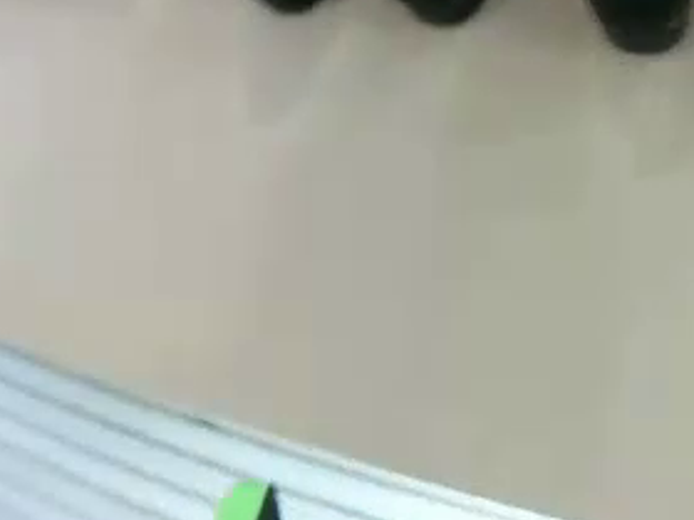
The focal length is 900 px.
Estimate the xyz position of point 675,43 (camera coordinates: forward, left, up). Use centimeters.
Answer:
(53.1, -20.5, 13.8)

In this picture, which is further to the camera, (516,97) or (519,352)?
(516,97)

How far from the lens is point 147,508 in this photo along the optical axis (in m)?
0.771

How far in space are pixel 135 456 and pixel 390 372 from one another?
336 mm

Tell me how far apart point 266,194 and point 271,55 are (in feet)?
0.360

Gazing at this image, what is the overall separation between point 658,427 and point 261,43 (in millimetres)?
399

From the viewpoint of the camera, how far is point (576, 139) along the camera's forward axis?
548mm

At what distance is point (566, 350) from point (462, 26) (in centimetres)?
23.7

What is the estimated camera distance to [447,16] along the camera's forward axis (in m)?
0.590

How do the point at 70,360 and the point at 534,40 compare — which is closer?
the point at 534,40

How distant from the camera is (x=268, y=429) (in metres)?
0.584

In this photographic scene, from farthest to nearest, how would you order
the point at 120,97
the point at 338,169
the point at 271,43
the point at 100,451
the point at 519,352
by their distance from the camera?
the point at 100,451 > the point at 120,97 > the point at 271,43 > the point at 338,169 > the point at 519,352

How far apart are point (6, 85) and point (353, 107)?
36.1cm

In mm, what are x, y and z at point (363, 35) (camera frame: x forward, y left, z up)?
(632, -9, 160)

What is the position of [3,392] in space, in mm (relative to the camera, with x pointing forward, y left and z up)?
(877, 356, -135)

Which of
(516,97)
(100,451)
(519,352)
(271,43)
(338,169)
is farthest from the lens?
(100,451)

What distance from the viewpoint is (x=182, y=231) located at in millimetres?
653

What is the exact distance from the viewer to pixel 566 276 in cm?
52.8

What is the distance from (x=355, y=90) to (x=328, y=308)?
0.154 meters

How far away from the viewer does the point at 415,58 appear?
0.611m

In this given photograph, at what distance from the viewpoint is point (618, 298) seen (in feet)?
1.680

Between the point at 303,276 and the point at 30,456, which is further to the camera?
the point at 30,456

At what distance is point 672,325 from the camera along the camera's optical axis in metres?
0.494
